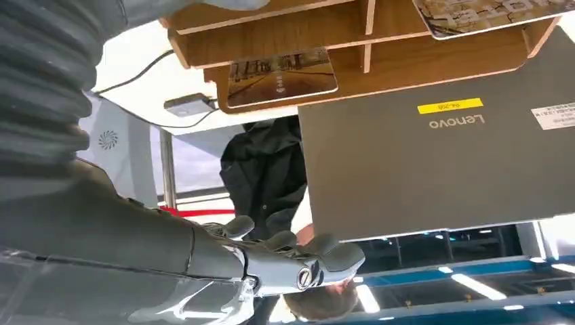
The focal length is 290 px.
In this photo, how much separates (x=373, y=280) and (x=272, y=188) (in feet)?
16.27

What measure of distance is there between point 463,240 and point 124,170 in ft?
19.43

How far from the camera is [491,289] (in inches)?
163.05

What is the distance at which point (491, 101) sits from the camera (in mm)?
344

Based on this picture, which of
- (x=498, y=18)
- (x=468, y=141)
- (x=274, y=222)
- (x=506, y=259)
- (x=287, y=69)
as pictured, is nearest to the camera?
(x=498, y=18)

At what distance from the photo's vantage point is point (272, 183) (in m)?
0.85

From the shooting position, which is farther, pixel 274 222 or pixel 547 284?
pixel 547 284

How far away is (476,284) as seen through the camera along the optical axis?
4.49m

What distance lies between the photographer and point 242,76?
158 millimetres

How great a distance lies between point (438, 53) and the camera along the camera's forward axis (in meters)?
0.19

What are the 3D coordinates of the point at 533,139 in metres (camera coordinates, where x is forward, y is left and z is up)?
(0.314, -0.266, 0.027)

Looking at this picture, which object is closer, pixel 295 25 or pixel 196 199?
pixel 295 25

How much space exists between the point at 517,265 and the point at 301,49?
6.61m

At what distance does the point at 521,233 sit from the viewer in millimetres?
5273

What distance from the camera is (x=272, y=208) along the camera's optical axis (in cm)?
83.9

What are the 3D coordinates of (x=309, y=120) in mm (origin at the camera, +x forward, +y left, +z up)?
(363, -27, 54)

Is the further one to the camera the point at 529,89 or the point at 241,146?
the point at 241,146

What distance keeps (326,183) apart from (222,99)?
16.7 centimetres

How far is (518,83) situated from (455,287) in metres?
5.23

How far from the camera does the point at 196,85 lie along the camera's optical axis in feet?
1.49

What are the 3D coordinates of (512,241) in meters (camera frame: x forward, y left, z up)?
(5.314, -4.106, -1.408)

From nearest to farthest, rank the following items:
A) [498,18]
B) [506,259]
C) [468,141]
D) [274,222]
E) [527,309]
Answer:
[498,18] < [468,141] < [274,222] < [527,309] < [506,259]

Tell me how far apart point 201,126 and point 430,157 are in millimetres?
459
